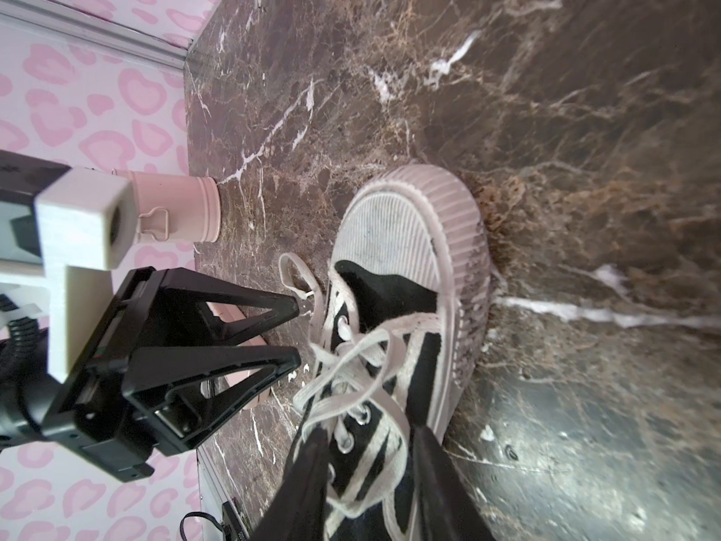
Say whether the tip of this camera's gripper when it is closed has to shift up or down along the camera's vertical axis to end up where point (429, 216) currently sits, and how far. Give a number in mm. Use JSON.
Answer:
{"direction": "up", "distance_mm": 71}

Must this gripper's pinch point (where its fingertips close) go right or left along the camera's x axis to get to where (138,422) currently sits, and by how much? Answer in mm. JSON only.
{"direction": "left", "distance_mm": 111}

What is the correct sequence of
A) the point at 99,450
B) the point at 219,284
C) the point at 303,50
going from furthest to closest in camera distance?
the point at 303,50 > the point at 219,284 > the point at 99,450

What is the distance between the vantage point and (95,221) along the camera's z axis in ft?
0.39

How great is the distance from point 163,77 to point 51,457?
0.69m

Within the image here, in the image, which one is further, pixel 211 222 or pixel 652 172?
pixel 211 222

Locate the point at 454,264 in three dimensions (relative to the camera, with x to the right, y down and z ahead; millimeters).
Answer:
(39, -2, 122)

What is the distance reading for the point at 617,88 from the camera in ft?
0.34

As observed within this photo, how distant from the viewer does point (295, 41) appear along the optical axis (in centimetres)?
25.9

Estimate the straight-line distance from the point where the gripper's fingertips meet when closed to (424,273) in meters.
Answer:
0.06

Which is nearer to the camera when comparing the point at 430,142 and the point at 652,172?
the point at 652,172

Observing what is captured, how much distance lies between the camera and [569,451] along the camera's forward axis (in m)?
0.12

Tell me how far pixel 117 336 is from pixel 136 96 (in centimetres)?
59.9

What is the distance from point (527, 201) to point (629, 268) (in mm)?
43

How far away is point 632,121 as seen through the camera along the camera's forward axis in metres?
0.10

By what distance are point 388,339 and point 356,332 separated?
0.03 m

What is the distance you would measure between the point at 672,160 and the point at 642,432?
0.287ft

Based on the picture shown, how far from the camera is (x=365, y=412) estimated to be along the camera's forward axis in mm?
147

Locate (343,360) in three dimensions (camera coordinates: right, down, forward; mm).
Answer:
(-8, 41, 149)

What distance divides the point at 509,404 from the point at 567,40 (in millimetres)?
144

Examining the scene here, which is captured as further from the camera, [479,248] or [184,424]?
[184,424]

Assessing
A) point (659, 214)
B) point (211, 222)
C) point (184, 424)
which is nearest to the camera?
point (659, 214)

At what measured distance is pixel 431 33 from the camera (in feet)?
0.52

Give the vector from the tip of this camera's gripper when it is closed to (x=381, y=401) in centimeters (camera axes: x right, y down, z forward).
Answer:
(0.7, 0.2, 3.7)

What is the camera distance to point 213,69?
0.42 meters

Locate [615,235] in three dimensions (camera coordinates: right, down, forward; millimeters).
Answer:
(92, -12, 106)

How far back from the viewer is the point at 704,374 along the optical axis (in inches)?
3.59
